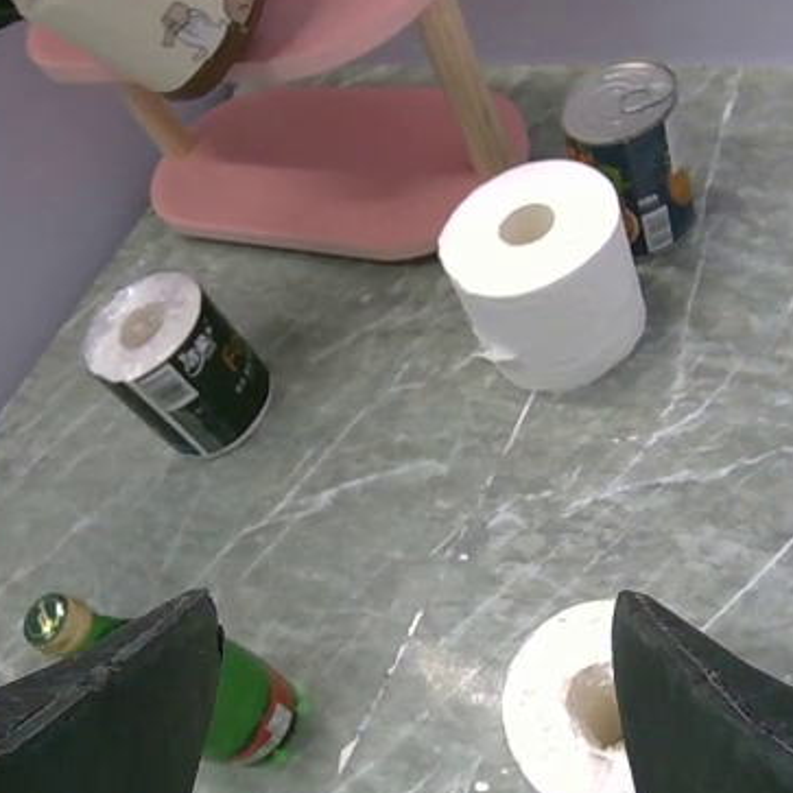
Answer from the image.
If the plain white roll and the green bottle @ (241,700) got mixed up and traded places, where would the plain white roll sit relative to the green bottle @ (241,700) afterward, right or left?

Left.

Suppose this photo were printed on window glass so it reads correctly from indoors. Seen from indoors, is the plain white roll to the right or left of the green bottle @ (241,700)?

Right.

